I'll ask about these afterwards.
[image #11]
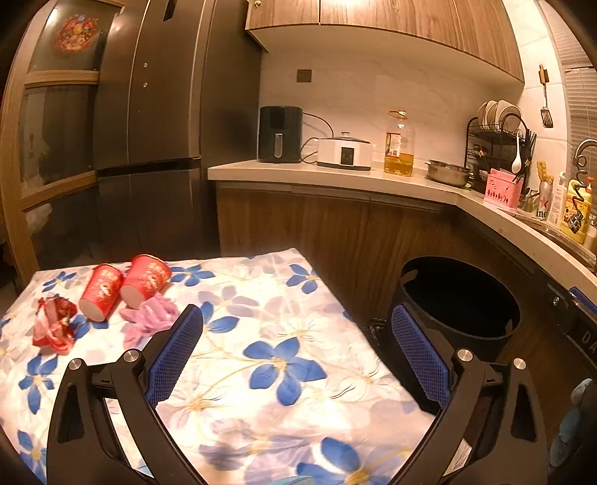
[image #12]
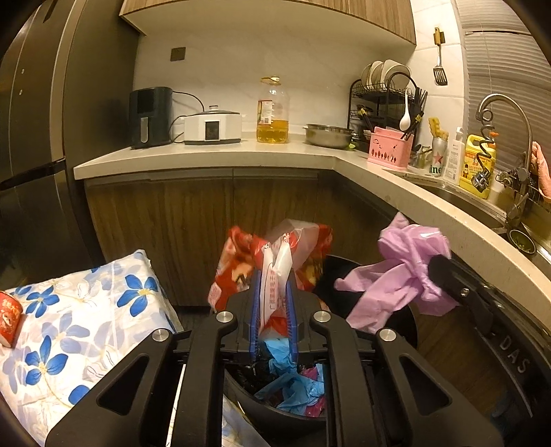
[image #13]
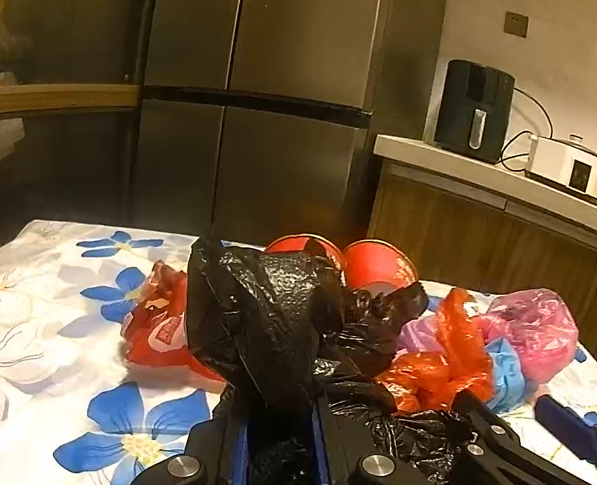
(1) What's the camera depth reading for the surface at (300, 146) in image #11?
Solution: About 111 centimetres
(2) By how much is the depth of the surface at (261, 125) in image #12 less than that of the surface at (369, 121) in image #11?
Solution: 22 centimetres
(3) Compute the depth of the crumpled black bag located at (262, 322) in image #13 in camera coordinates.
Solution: About 9 centimetres
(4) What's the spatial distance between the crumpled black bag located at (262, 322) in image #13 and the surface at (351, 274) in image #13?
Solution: About 28 centimetres
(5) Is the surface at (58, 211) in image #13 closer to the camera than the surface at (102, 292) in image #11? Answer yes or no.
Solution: No
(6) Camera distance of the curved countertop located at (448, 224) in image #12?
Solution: About 25 centimetres
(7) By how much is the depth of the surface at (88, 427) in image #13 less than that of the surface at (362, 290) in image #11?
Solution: 76 centimetres
